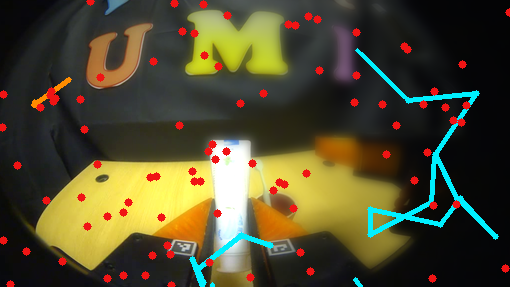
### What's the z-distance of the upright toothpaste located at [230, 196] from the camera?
~12.7 cm.

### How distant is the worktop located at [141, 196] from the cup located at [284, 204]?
~32.3 cm.

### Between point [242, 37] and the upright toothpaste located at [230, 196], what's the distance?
~51.4 cm.

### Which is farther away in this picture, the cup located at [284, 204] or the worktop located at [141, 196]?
The worktop.

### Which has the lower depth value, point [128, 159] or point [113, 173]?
Point [113, 173].

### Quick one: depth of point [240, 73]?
~44.5 cm.

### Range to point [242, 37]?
~40.1 cm.

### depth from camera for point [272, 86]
~48.7 cm.

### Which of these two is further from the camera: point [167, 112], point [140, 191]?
Point [167, 112].

